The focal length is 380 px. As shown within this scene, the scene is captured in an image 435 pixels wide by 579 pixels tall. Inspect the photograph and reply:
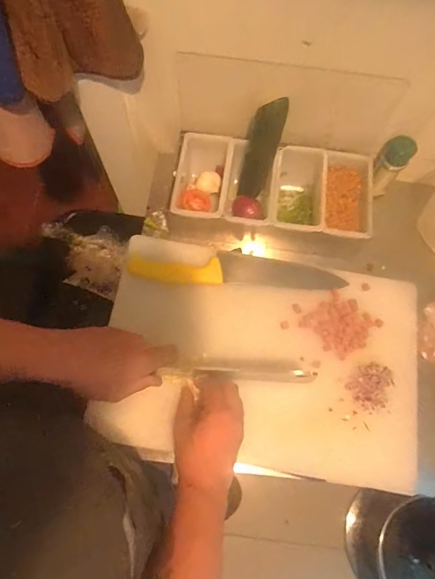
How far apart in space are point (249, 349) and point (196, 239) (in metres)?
0.19

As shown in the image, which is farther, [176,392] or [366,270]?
[366,270]

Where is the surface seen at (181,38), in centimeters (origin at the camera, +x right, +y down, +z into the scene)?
(-4.2, -29.8, 44.6)

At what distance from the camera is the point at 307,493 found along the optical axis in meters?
1.16

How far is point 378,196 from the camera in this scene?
0.62 m

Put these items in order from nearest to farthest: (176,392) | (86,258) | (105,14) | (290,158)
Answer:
(105,14), (176,392), (290,158), (86,258)

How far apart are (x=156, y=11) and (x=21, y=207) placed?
148.6 centimetres

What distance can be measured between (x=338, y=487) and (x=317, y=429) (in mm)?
807

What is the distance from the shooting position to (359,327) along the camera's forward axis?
1.783 ft

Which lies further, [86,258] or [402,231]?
[86,258]

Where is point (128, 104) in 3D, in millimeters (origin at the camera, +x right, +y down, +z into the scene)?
(-131, -274, 555)

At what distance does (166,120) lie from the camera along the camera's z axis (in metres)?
0.57

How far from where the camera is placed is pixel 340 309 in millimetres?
550

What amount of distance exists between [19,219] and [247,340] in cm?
152.8

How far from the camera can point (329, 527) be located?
1114 mm

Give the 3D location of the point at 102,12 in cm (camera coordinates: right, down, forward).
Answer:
(-12.5, -30.2, 40.9)

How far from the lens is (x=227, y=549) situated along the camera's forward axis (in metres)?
1.13

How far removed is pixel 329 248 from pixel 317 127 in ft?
0.59

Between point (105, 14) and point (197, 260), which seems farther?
point (197, 260)

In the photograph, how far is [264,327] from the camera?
0.55 meters

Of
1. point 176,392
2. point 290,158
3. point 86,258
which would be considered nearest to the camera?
point 176,392

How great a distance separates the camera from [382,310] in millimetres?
550

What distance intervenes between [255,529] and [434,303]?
3.131 feet
